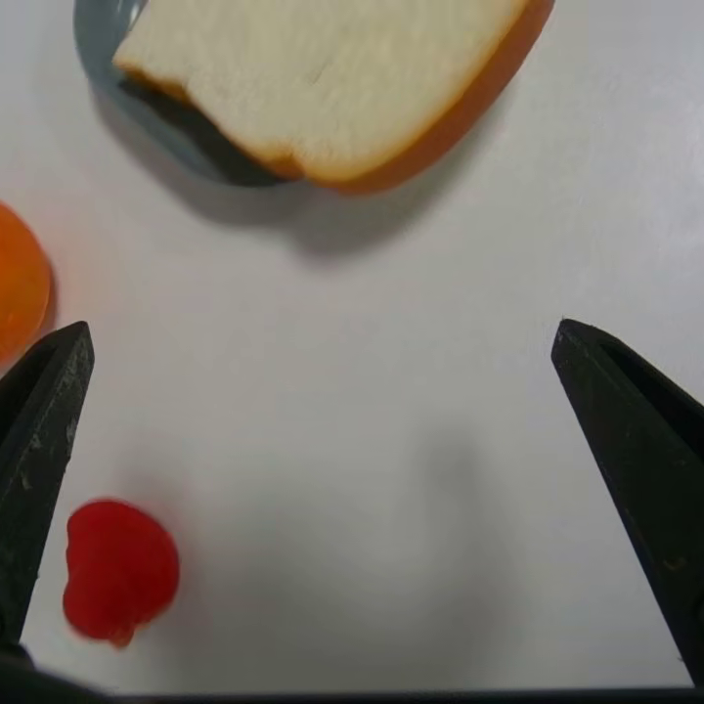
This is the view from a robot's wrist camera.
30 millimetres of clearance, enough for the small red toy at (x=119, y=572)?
No.
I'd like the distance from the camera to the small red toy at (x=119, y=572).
Maybe 8.9 inches.
